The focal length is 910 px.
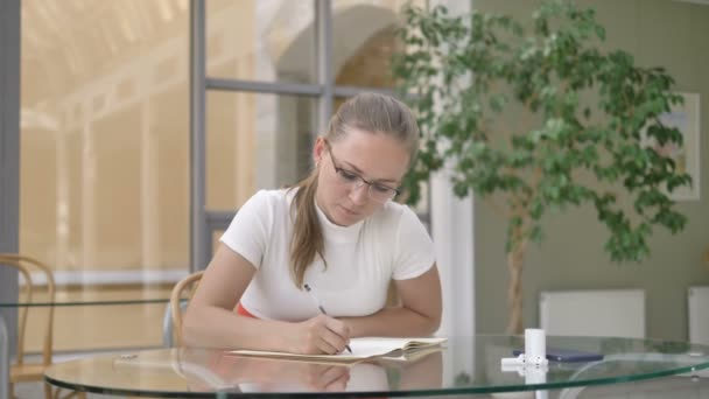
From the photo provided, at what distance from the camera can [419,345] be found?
1851mm

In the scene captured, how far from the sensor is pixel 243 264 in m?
1.93

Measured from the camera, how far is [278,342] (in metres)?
1.70

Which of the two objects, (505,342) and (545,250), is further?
(545,250)

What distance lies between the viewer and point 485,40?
473cm

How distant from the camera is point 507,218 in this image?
5.27 metres

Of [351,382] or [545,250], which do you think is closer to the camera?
[351,382]

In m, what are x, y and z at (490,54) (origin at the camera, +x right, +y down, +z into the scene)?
(0.73, -0.78, 4.92)

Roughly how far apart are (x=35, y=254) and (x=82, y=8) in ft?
4.17

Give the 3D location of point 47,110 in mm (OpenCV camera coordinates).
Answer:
(-1542, -448, 4574)

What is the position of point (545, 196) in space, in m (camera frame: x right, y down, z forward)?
(0.90, -0.01, 4.32)

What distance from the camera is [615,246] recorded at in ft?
14.5

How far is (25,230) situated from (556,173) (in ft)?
8.48

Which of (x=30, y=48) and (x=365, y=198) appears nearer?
(x=365, y=198)

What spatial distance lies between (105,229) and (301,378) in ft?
11.6

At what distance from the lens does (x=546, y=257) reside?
5.45 m

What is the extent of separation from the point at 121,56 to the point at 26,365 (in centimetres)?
187

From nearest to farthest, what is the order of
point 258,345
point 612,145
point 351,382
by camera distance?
point 351,382
point 258,345
point 612,145

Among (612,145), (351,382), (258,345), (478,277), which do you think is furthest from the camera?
(478,277)

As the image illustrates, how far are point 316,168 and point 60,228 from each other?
115 inches

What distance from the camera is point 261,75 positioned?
4910 millimetres

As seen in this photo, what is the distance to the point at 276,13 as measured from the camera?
4977 millimetres

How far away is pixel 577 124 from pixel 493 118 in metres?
0.91
